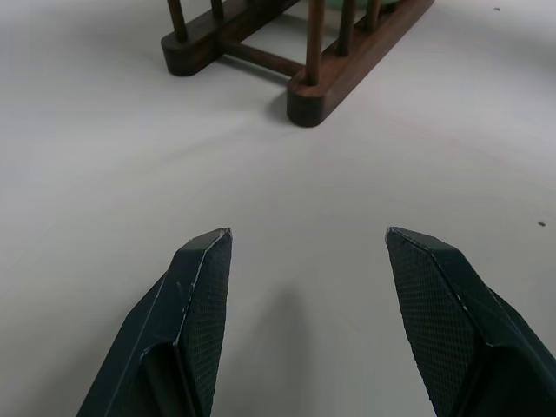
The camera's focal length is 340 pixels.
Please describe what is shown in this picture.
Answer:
The picture shows two dark gripper fingers above a pale, smooth surface, with part of a brown rack with upright rods at the top and a bit of a green object behind it.
Compared to pixel (221, 294), how much farther from the lens is the rack at (314, 54)?
Answer:
approximately 8.8 cm
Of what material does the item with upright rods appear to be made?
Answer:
Dark brown wood
distance camera pixel (477, 280)
Answer:
approximately 7.0 cm
How far is pixel (287, 371) from where the picture was taken?
Answer:
approximately 11.3 cm
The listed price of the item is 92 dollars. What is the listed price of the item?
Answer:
The listed price is 92 dollars.
